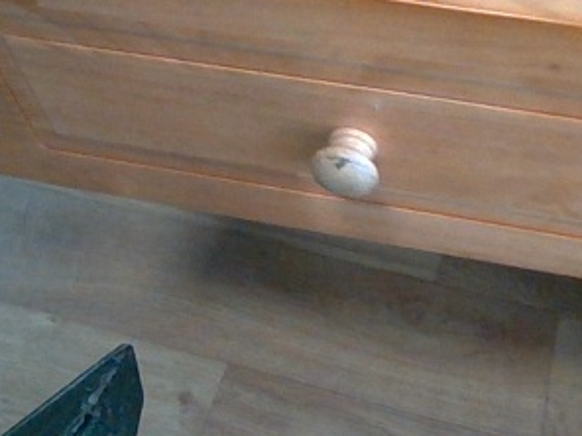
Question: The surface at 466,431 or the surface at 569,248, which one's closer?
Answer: The surface at 569,248

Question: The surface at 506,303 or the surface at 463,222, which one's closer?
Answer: The surface at 463,222

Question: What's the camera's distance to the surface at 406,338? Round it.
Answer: 0.61 m

